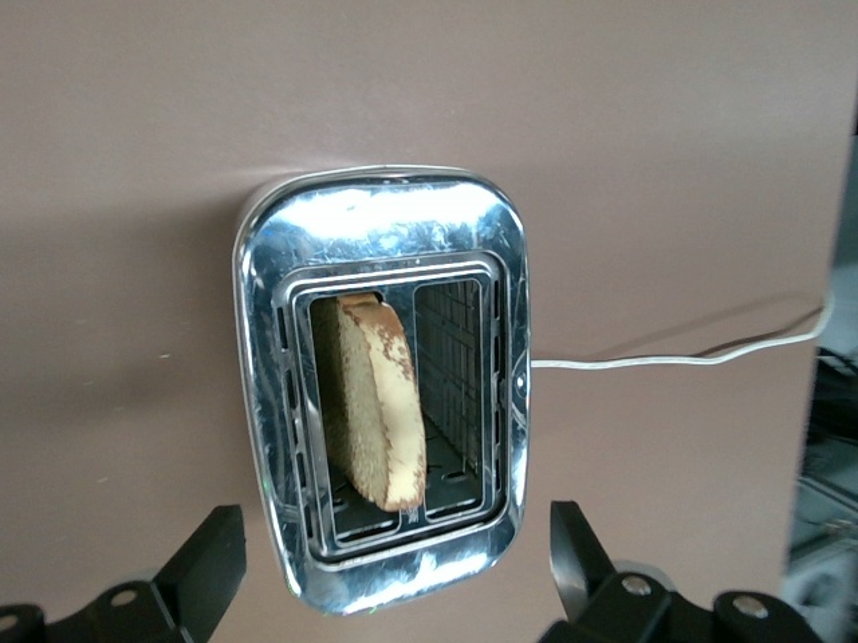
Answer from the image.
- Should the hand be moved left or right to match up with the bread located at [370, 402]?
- Left.
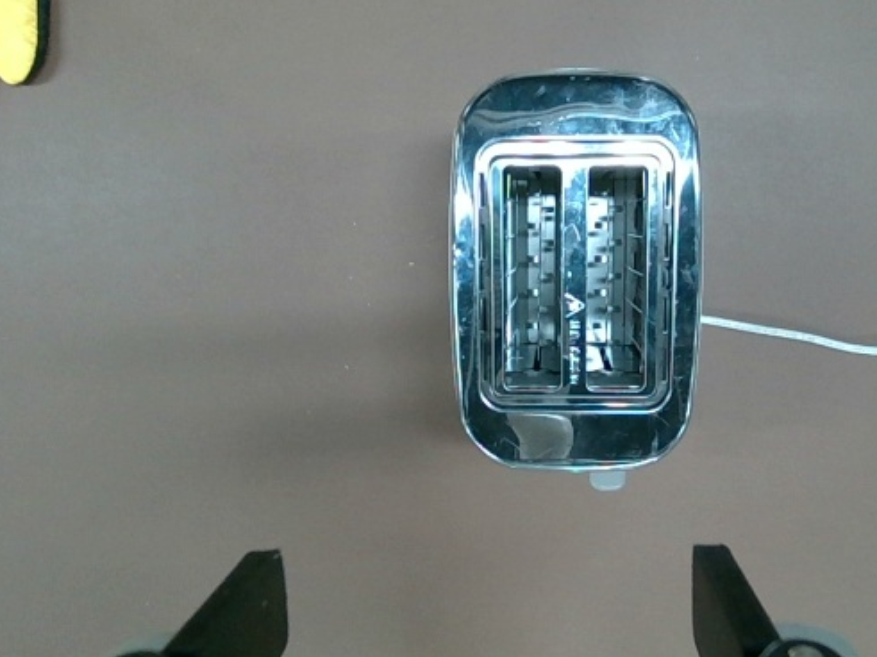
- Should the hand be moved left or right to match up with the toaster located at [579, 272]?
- Right.
